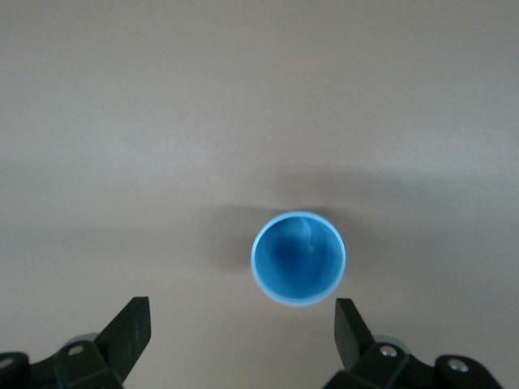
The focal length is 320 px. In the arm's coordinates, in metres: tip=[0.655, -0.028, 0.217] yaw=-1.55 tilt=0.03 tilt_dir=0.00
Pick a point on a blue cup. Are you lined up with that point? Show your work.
Blue cup: at (298, 257)
Going straight down, the gripper lands at: (250, 260)
Offset right in the image ~ 0.052 m
Offset up in the image ~ -0.019 m
Image right, in the arm's axes = (cos(yaw), sin(yaw)) = (cos(-1.55), sin(-1.55)) = (0.021, -1.000)
Image up, in the arm's axes = (-sin(yaw), cos(yaw)) = (1.000, 0.021)
Move = offset right * image right + offset up * image up = 0.052 * (0.021, -1.000) + (-0.019) * (1.000, 0.021) = (-0.018, -0.052) m
Target = tip + move = (0.655, -0.028) + (-0.018, -0.052) = (0.637, -0.080) m
Distance to move = sqrt((-0.018)**2 + (-0.052)**2) = 0.055 m
Lined up (within 0.02 m)? 0.055 >= 0.02, so no
